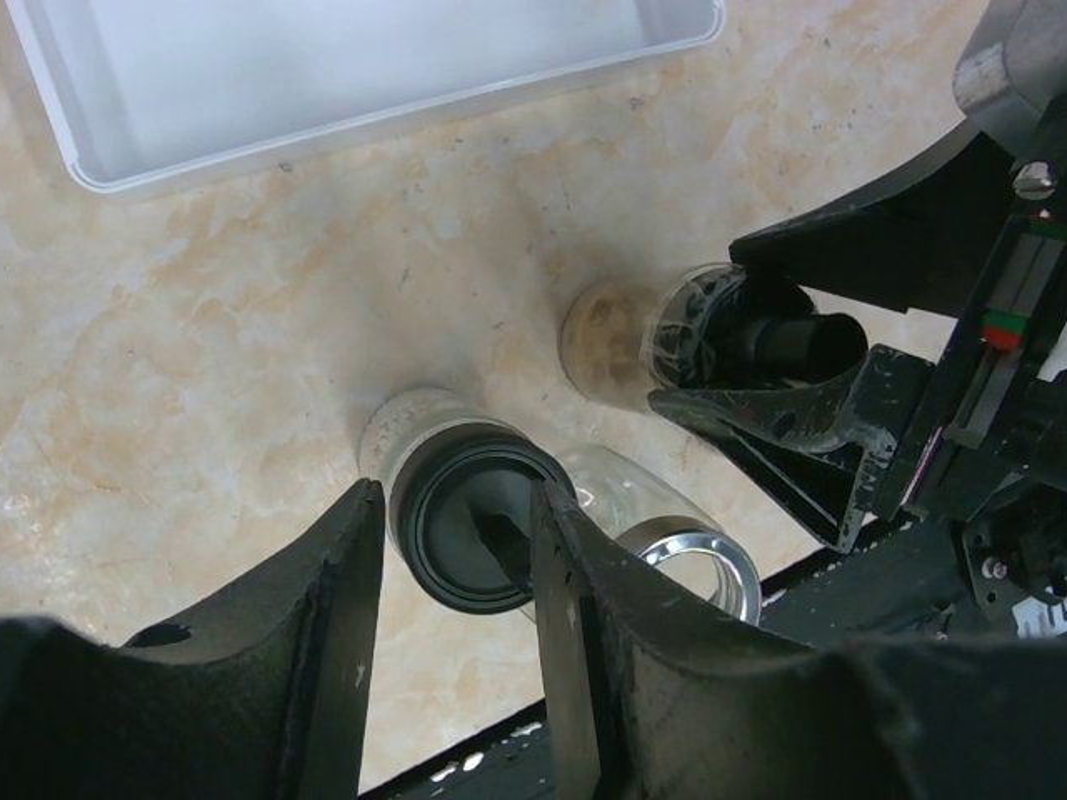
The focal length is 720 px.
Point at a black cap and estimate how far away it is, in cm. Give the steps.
Position in the image: (470, 474)
Edge pixels: (437, 600), (507, 429)
Size in pixels = sqrt((507 - 437)**2 + (600 - 429)**2) = 185 px
True size ~ 6.1 cm
Depth = focal length * true size / size in pixels = 720 * 6.1 / 185 = 23.7 cm
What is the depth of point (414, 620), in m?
0.356
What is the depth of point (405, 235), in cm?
32.5
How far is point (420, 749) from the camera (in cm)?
36.8
